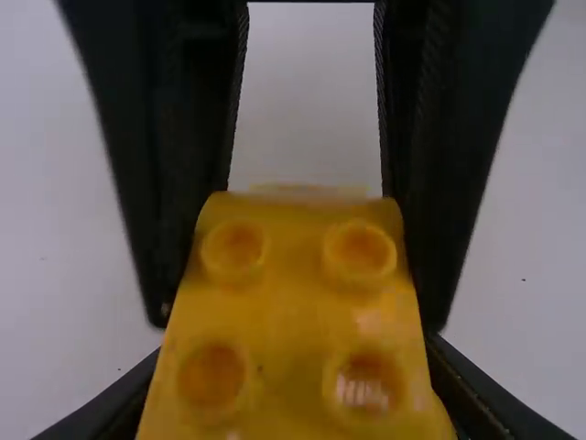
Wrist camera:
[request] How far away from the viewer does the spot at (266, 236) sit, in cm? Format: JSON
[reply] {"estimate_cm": 6.2}
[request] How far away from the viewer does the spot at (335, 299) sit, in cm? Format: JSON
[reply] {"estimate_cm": 5.7}
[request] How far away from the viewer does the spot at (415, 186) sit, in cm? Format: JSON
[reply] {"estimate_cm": 5.5}
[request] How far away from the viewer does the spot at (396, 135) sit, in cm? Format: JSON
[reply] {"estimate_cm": 7.6}
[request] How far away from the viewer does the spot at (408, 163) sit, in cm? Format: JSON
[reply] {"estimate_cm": 7.1}
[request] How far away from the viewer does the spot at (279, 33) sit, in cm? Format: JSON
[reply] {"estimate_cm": 23.5}
